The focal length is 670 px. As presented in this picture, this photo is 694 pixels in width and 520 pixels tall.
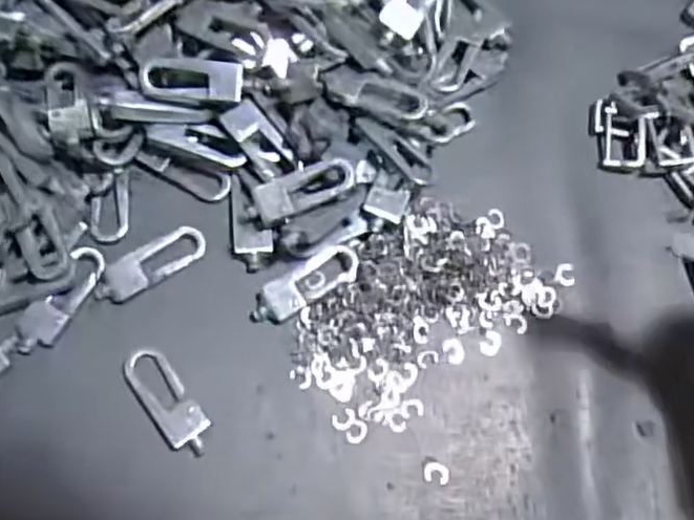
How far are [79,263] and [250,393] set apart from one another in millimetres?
81

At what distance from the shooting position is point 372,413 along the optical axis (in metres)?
0.24

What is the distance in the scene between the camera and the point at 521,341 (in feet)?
0.83

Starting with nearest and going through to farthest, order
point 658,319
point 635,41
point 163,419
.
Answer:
point 163,419
point 658,319
point 635,41

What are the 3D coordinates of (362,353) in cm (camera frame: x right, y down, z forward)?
(0.6, 3.5, 24.6)

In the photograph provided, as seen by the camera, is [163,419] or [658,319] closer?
[163,419]

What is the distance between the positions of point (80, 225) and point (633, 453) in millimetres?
220

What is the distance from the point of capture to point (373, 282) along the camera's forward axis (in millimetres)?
249

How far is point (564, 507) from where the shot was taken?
23.4 cm

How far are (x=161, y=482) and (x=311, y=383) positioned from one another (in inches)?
2.45

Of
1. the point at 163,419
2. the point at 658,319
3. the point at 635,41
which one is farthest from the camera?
the point at 635,41

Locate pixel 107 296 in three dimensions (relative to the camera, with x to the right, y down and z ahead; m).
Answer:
(-0.089, 0.013, 0.244)

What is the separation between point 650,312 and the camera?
0.26 meters

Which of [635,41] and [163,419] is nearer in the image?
[163,419]

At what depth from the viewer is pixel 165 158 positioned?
0.865ft

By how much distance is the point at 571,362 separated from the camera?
9.95 inches

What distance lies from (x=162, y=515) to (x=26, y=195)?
0.405ft

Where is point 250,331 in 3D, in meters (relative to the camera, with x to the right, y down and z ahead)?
(-0.036, 0.027, 0.245)

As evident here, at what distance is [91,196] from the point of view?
0.830 feet

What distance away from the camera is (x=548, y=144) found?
282 mm

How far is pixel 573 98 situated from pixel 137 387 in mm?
214

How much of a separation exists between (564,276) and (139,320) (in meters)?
0.16

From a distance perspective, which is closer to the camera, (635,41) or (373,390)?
(373,390)
